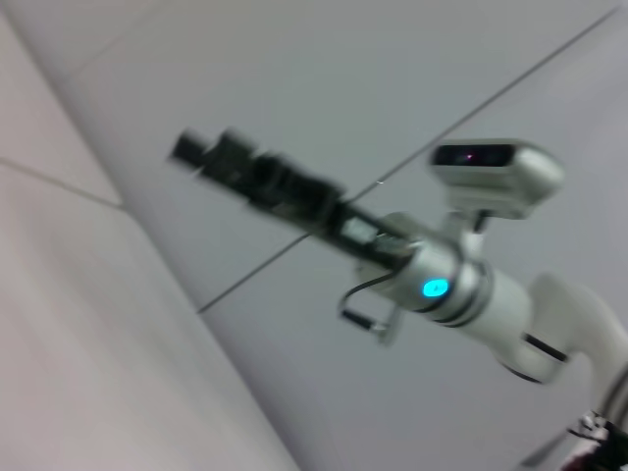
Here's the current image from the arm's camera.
Input: I want to know how far point (344, 47) is from the camera. No need to be exact.
Output: 82 centimetres
Input: I want to know how far point (398, 189) is from the camera. No need to be exact.
Output: 79 centimetres
Input: I want to know how far point (415, 161) is from the camera. No need to be exact.
Output: 79 centimetres
Input: I want to know how far point (515, 340) is from the camera. No need to be exact.
Output: 49 centimetres
Input: I want to know how far point (288, 17) is from the camera. No need to be exact.
Output: 83 centimetres
Input: I want to know how far point (20, 147) is from the camera. No need to be exact.
Output: 60 centimetres
Input: What distance is point (416, 190) from the camera at? No need to be exact.
Output: 79 centimetres
Input: How distant is point (20, 147) from point (515, 340)? No need to be exact.
Output: 50 centimetres
